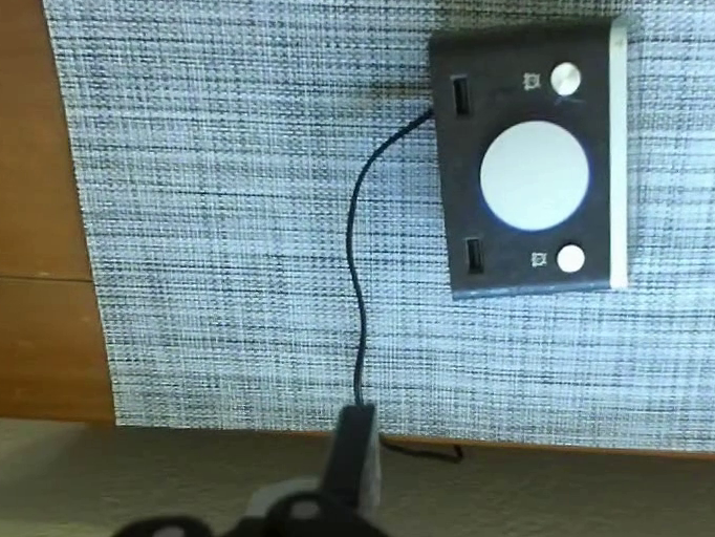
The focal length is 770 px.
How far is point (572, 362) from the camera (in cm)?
37.7
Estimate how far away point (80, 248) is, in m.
0.37
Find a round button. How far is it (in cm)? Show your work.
Position in the image: (533, 170)
Opposite edges: (534, 121), (534, 231)
Apparent size = 231 − 121 = 110 px
Actual size ≈ 3.9 cm
Depth = focal length × actual size ÷ apparent size = 770 × 3.9 ÷ 110 = 27.3 cm
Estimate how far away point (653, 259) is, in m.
0.35
